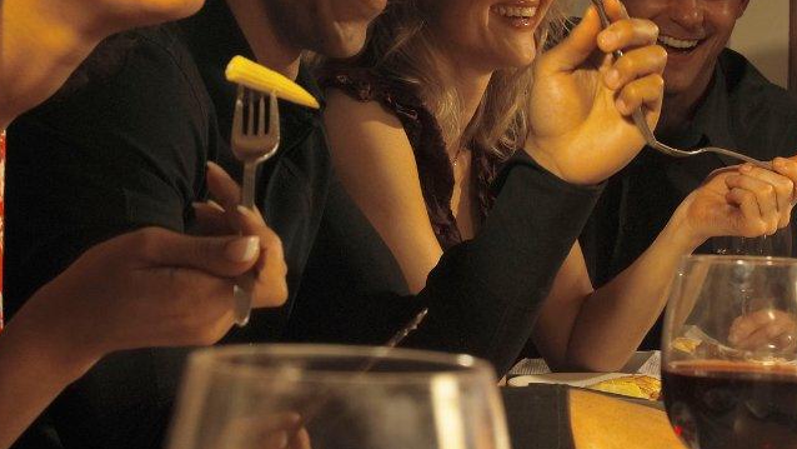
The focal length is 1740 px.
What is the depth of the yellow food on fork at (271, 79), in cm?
170.5
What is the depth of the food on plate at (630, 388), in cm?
153.1
